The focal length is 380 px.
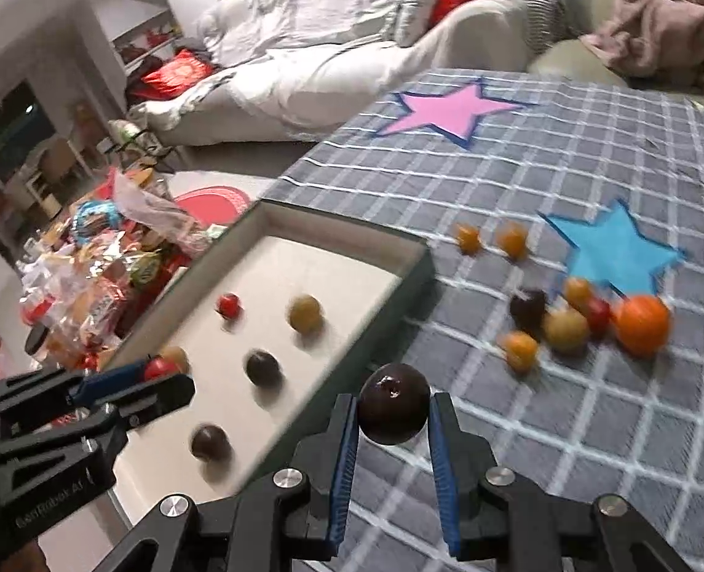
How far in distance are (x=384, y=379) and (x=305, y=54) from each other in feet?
5.48

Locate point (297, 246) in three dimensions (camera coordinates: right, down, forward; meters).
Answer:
(-0.052, -0.038, 0.361)

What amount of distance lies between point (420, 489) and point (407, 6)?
127.7 centimetres

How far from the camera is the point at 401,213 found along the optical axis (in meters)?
0.35

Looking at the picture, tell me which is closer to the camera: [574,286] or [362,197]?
[574,286]

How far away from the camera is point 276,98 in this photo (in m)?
1.40

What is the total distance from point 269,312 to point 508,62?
85.8 cm

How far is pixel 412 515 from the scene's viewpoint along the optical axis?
0.18 metres

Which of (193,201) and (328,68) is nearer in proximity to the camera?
(193,201)

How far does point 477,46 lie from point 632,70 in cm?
38.6

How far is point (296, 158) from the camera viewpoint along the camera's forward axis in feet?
5.71

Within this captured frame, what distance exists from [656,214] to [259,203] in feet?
1.28

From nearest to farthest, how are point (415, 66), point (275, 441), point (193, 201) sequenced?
point (275, 441), point (415, 66), point (193, 201)

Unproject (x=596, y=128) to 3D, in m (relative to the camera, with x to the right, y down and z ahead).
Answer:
(0.284, -0.196, 0.356)

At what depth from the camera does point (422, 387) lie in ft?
0.38

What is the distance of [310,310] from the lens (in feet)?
0.89

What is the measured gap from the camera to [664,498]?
12.6 centimetres

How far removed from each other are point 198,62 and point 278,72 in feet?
4.32

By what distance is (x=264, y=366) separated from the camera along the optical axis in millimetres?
251

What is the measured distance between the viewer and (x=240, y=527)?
0.189 feet

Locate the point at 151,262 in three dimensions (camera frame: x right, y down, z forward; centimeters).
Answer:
(-39.7, -5.0, 67.3)

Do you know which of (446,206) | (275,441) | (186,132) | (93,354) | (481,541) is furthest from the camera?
(186,132)

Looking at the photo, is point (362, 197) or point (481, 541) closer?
point (481, 541)
